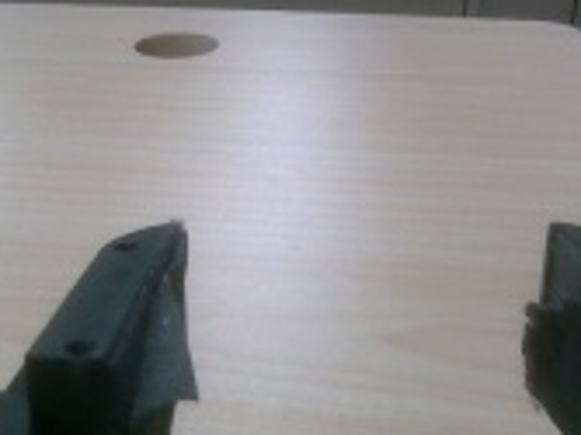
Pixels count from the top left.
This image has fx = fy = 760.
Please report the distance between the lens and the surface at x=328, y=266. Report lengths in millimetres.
~253 mm.

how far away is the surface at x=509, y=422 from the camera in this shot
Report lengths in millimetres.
~192 mm.

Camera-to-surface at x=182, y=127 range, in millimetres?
~349 mm.

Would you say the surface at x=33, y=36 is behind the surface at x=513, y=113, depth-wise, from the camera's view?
Yes.

